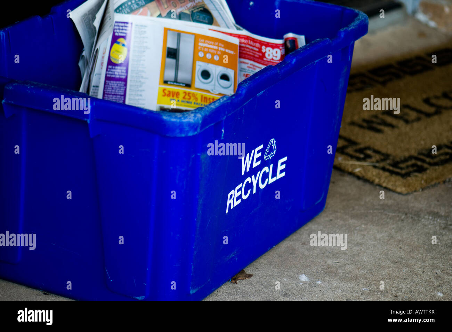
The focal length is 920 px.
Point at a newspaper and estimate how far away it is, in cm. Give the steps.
Location: (167, 63)
Edge pixels: (102, 61), (237, 66)
Span in the image = sqrt((237 - 102)**2 + (66 - 61)**2) = 135 px
True span ~ 27.0 cm
Depth = focal length * true span / span in the image = 920 * 27.0 / 135 = 184.0 cm
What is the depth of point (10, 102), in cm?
154.4
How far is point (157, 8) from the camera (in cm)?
185.6
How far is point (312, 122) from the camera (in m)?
1.806
